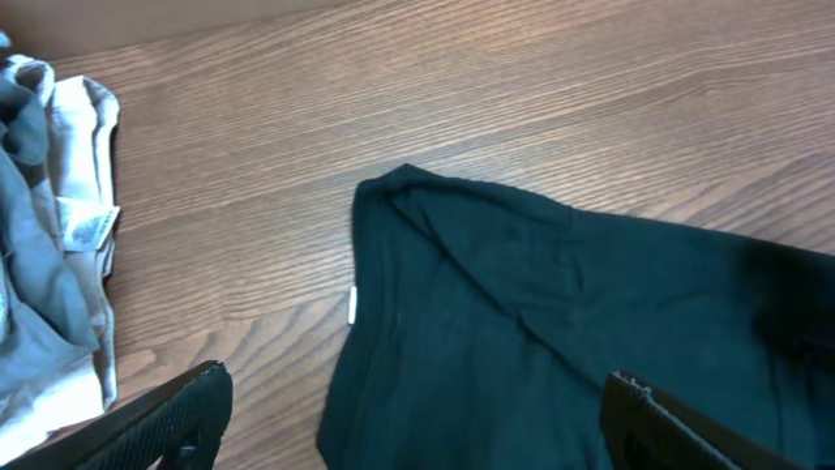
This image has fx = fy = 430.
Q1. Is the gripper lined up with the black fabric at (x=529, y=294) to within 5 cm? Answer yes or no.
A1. no

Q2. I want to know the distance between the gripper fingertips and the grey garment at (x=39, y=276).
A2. 9.0 in

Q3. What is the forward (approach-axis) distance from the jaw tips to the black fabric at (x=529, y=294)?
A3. 7.3 in

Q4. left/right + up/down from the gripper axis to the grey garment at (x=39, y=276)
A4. 7.7 in to the left and 1.6 in down

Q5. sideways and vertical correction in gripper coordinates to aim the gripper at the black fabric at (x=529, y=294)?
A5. 3.1 in to the right and 3.9 in down

